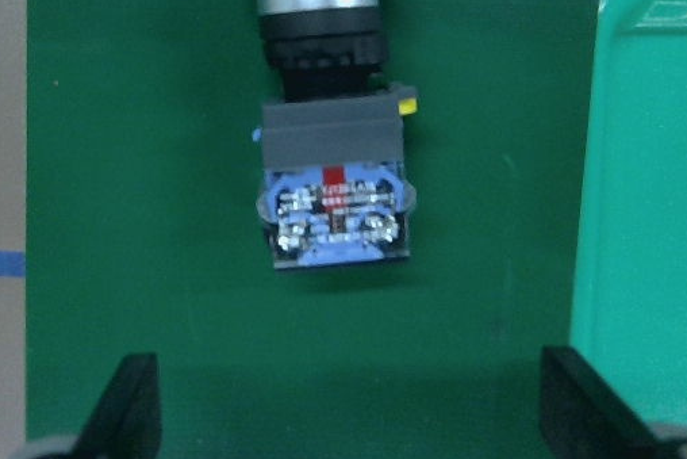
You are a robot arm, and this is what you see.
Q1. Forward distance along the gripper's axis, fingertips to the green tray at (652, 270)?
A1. 8.7 cm

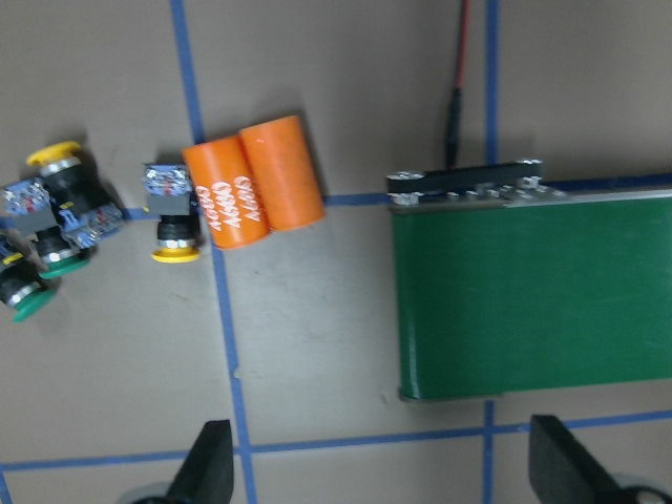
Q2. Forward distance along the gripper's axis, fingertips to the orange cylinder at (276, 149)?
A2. 21.2 cm

